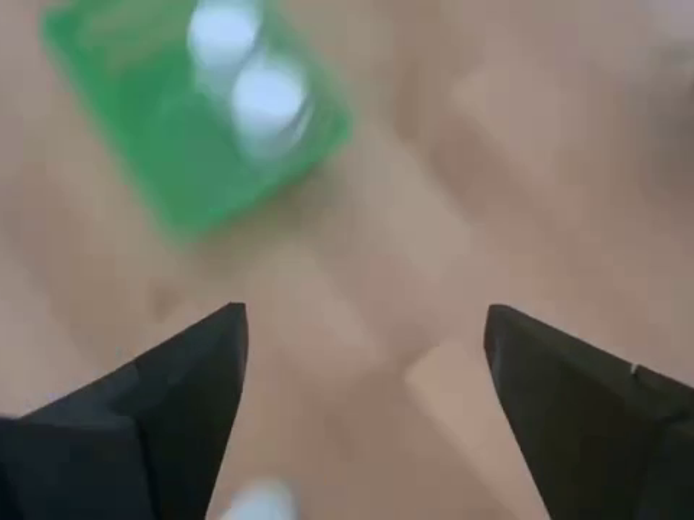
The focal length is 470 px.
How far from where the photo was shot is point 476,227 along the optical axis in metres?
0.304

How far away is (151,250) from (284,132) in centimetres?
11.9

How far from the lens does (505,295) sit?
0.297 metres

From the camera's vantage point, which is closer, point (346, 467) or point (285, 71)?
point (285, 71)

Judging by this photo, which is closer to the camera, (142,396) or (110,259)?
(142,396)

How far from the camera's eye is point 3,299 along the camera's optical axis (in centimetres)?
27.3

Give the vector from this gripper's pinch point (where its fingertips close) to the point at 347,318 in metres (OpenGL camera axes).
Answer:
(-0.005, -0.017, -0.177)

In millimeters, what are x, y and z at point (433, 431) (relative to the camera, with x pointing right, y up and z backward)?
(50, -101, -278)

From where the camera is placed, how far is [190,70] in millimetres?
309

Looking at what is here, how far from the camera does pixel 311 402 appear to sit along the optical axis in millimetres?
276

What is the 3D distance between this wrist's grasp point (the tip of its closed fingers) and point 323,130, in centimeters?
16.9

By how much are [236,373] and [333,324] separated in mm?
192

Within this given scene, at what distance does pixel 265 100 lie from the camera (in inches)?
9.09

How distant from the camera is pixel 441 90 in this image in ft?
1.053

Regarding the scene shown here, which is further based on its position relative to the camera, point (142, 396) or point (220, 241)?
point (220, 241)

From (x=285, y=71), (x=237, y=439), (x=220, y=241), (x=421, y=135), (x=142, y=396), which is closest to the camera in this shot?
(x=142, y=396)

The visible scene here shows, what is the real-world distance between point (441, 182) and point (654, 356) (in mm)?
170

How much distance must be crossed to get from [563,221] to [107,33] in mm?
308

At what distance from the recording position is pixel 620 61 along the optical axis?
33.5 centimetres

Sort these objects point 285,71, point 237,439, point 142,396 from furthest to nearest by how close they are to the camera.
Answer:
point 237,439
point 285,71
point 142,396

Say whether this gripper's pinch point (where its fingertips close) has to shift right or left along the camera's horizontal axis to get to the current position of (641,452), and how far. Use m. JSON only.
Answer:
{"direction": "right", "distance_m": 0.035}

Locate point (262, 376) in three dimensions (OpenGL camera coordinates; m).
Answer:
(-0.051, -0.069, -0.276)

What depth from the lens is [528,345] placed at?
0.092m

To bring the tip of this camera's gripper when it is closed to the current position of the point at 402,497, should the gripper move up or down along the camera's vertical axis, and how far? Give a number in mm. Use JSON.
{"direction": "down", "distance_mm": 118}

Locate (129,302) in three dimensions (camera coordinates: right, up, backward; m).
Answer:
(-0.133, -0.026, -0.278)

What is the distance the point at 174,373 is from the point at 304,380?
0.213 meters

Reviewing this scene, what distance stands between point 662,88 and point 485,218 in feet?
0.534
